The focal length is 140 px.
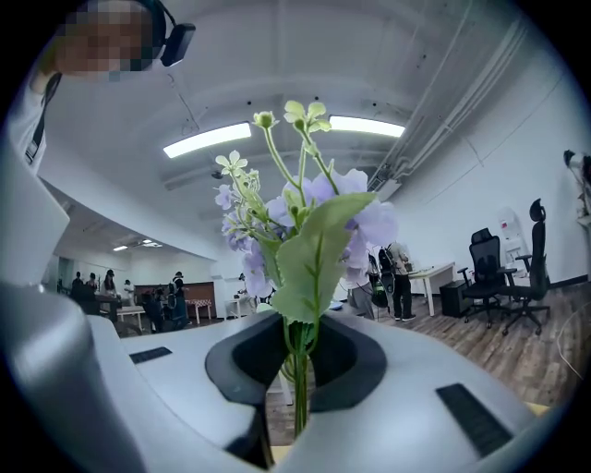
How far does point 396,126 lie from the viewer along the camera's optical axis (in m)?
1.524

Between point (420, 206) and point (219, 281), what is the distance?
6.858 metres

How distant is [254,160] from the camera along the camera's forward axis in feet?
8.941

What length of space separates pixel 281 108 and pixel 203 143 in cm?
146.4

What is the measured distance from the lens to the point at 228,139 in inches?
60.08

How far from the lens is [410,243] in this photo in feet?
10.808

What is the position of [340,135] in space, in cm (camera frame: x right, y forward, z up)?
(93.4, 251.1, 220.3)

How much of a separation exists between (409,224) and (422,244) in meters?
0.671

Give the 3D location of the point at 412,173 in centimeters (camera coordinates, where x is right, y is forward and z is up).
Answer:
(306.2, 287.2, 173.4)

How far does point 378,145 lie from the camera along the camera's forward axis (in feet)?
9.013

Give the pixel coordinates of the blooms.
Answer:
[300,217]

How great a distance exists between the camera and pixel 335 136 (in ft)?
8.315

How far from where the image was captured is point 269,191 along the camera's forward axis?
3820 millimetres

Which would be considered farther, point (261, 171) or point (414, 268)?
point (261, 171)

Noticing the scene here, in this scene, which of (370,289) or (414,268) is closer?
(370,289)

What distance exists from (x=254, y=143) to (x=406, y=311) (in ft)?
14.455

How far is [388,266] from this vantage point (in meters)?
2.241

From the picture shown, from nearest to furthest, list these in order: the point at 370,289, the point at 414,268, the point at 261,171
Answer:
the point at 370,289
the point at 414,268
the point at 261,171
